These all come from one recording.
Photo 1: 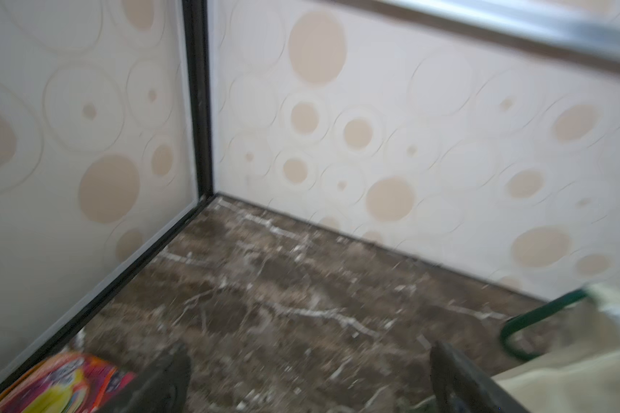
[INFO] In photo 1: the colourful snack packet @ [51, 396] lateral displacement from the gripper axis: Left 254 millimetres
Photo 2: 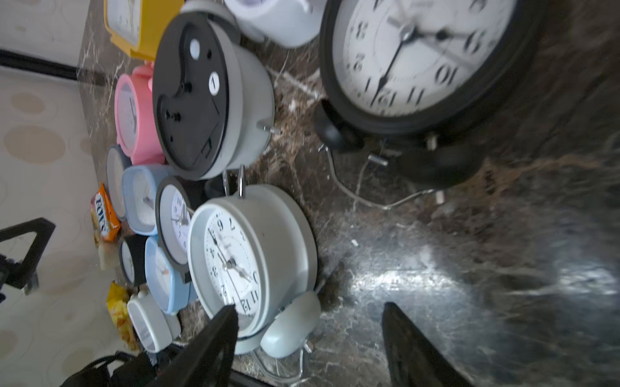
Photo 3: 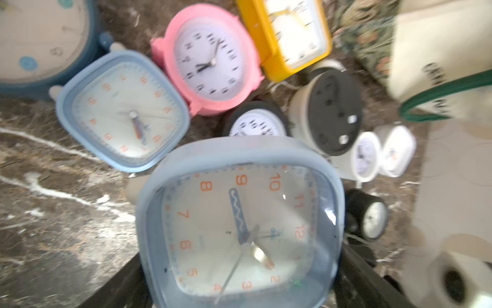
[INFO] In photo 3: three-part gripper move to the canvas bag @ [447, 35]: Right 276 millimetres, up 117 millimetres, forward 213 millimetres
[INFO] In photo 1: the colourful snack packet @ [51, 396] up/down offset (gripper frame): Down 167 millimetres
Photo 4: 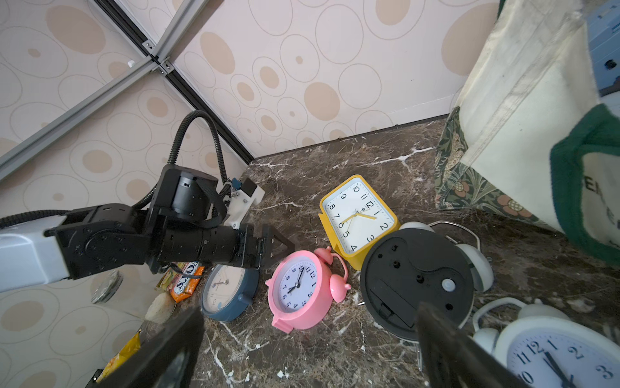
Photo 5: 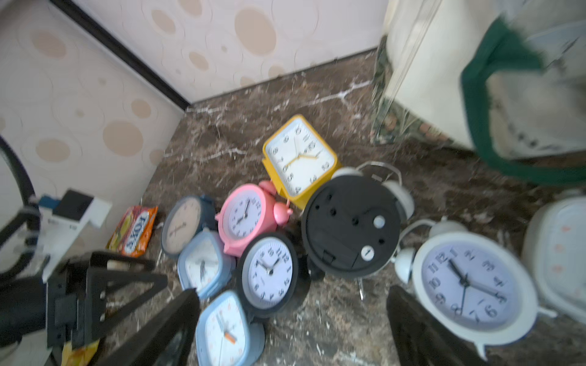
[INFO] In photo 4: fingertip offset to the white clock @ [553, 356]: Right 195 millimetres, down 99 millimetres, forward 40 millimetres
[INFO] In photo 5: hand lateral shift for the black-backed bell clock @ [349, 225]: Right 67 millimetres
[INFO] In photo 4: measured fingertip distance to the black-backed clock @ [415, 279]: 194 millimetres
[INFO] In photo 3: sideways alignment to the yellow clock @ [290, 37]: Right 66 millimetres
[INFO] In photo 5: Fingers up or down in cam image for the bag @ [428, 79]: Up
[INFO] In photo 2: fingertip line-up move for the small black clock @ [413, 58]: Right 39 millimetres, up 94 millimetres
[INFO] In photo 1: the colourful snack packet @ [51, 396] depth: 239 millimetres
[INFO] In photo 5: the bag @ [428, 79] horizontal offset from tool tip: Right 133 millimetres
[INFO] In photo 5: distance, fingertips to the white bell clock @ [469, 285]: 192 millimetres
